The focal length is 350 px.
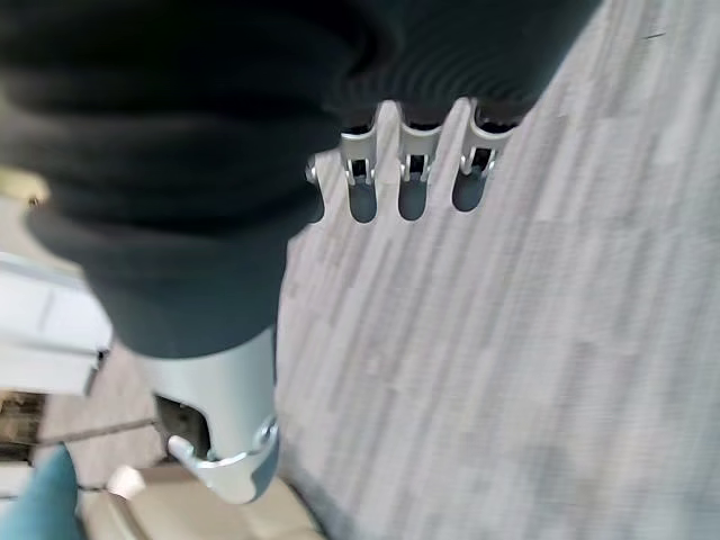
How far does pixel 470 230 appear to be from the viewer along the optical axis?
67.2cm

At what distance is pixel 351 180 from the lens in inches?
6.30

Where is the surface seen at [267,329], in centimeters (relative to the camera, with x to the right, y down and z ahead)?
(-1.6, 0.9, 7.7)

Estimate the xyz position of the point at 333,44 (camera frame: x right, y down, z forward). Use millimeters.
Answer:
(-1, -34, 51)

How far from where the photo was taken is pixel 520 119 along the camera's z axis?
111mm

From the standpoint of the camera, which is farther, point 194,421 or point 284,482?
point 284,482

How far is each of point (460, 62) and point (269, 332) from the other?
0.215 feet

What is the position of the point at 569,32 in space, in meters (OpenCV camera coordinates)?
(0.041, -0.046, 0.063)

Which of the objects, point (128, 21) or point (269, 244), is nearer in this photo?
point (128, 21)

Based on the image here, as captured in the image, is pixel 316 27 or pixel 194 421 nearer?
pixel 316 27

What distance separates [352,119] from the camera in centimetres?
10.8

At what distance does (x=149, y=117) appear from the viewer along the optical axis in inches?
1.73

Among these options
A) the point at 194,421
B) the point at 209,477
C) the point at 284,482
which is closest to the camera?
the point at 194,421

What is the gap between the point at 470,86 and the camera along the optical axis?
0.237 ft

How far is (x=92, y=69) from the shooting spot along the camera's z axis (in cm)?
4.0

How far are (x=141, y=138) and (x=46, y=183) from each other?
0.019 metres

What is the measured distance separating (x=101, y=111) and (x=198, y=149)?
0.037ft

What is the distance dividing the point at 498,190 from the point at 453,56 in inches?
25.91

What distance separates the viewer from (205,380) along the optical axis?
0.076 m

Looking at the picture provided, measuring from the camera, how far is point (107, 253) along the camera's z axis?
0.054 metres

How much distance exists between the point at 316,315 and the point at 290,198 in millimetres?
868

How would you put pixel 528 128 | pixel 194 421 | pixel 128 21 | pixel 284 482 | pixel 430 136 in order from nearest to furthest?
pixel 128 21, pixel 194 421, pixel 430 136, pixel 528 128, pixel 284 482

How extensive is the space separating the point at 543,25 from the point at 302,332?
912mm
